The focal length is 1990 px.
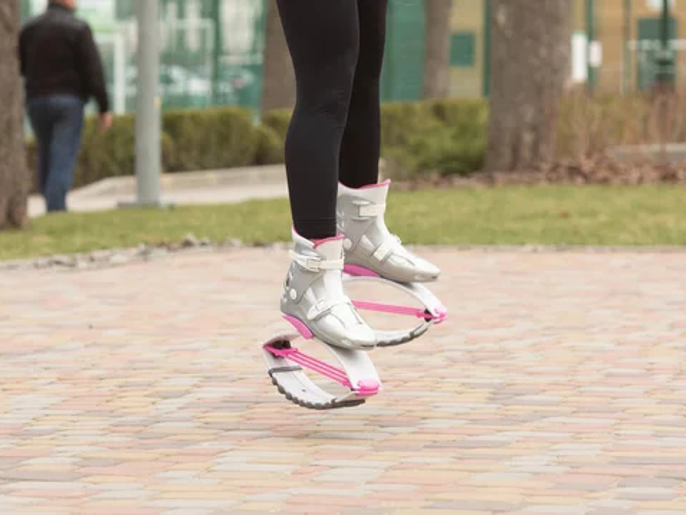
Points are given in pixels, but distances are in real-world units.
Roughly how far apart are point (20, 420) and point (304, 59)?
1.40m

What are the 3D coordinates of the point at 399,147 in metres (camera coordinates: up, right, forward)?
(1.12, 0.57, 20.23)

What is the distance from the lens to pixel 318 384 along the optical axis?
19.4 feet

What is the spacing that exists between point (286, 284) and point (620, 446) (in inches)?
38.1

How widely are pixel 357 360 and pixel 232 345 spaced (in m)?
2.23

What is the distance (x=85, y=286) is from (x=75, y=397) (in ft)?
12.4

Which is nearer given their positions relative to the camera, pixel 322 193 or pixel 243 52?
pixel 322 193

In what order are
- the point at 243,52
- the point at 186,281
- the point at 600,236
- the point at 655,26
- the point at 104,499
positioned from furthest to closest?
the point at 655,26
the point at 243,52
the point at 600,236
the point at 186,281
the point at 104,499

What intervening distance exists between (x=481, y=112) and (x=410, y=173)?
6.19 metres

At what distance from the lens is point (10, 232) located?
43.7 ft

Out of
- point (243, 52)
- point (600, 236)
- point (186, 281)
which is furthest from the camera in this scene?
point (243, 52)

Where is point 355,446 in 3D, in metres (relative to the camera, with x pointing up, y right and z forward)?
(-0.48, 0.03, 5.06)

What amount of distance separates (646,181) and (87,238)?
6607 mm

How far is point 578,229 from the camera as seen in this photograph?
12.9 metres

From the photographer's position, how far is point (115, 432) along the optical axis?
17.7ft

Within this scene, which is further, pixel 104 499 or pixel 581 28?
pixel 581 28

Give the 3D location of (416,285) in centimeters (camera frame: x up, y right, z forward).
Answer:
(-8, 20, 545)

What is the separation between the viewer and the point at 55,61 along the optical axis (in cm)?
1558

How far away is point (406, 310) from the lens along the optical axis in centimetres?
536

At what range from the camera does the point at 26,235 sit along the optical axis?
13058 mm

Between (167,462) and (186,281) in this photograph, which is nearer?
(167,462)

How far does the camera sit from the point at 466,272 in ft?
33.5

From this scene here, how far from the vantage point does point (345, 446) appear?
16.6 ft
